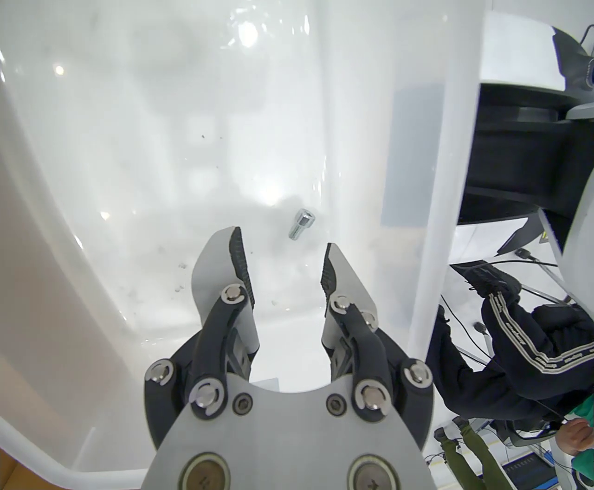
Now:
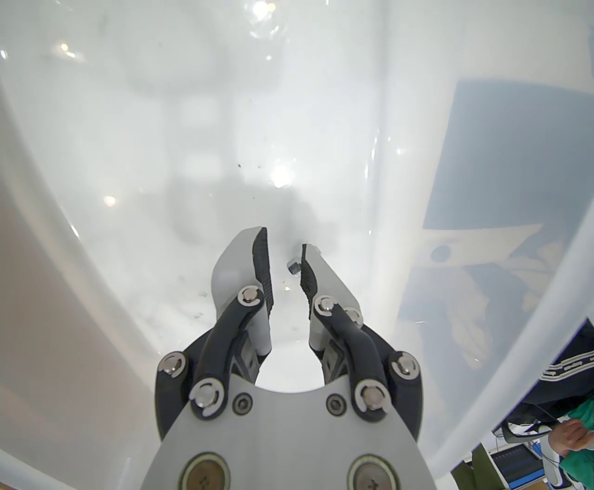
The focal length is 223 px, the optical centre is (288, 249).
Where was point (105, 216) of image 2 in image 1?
[88, 186]
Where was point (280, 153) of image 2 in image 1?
[246, 122]
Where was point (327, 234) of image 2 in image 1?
[296, 201]
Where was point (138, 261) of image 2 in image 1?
[119, 231]
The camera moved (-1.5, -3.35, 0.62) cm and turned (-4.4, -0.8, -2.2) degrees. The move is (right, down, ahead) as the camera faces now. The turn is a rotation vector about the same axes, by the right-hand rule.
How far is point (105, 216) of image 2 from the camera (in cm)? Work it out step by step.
Match in image 1: (88, 186)
Lens distortion: too large to triangulate
Estimated depth: about 11.8 cm
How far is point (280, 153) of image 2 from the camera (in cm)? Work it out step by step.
Match in image 1: (246, 122)
Lens distortion: small
Without the rotation = (246, 122) rotated by (4.4, 0.8, 2.2) degrees = (253, 97)
Disparity in y = 97 - 153 = -56 px
Pixels from centre = 97 - 249 = -152 px
Depth = (focal length * move down - pixels from centre * move ahead) / disparity = (223 * (-3.35) - (-152) * 0.62) / (-56) = (-747.05 - (-94.24)) / (-56) = -652.81 / (-56) = 11.7 cm
